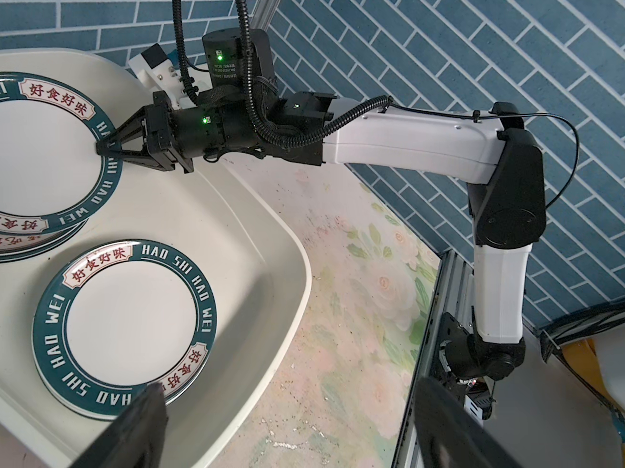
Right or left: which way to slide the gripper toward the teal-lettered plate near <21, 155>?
Left!
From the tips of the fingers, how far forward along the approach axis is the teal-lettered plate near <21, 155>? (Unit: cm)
29.2 cm in the pointing direction.
